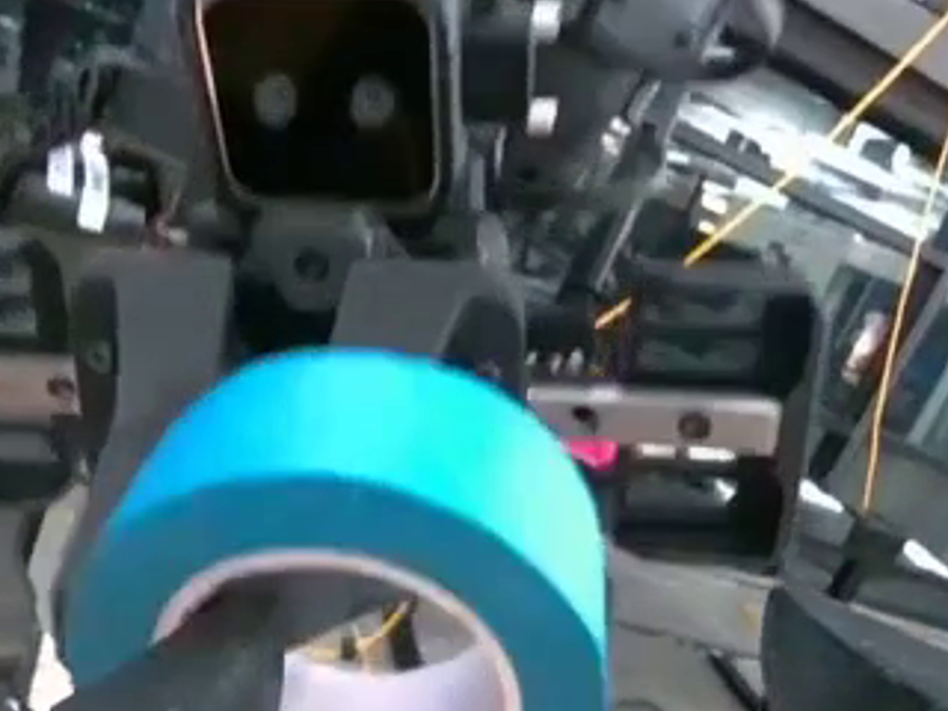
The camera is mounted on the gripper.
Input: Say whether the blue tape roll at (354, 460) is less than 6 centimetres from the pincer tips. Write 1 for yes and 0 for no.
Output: 1
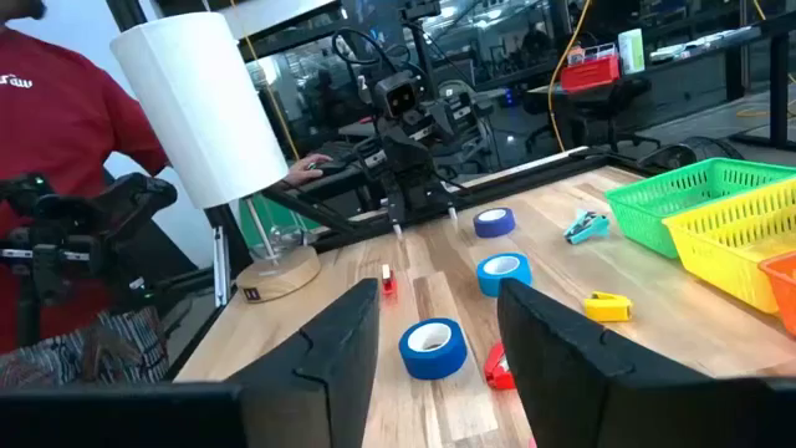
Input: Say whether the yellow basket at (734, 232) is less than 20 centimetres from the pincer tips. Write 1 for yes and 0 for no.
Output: 0
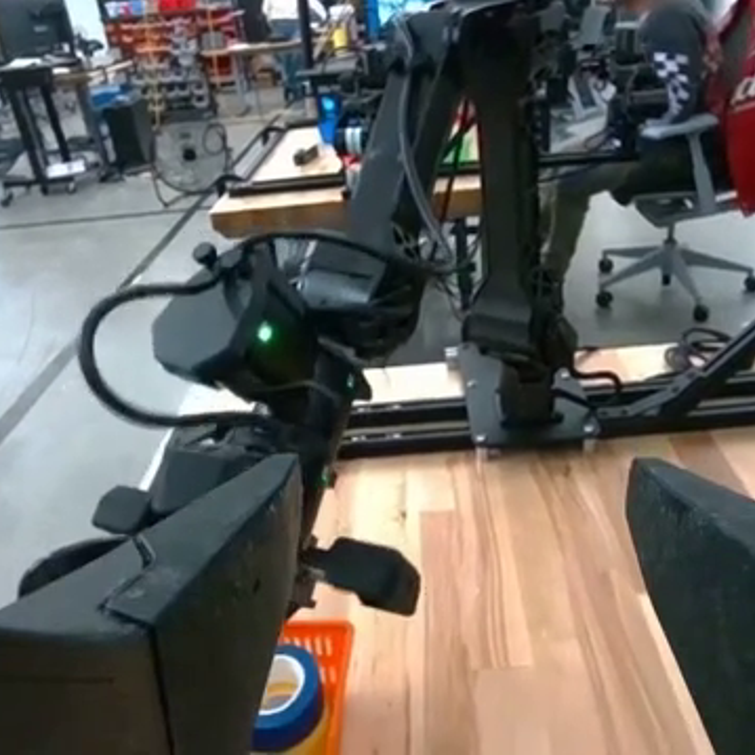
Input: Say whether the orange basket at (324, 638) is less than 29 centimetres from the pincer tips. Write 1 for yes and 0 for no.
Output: 0
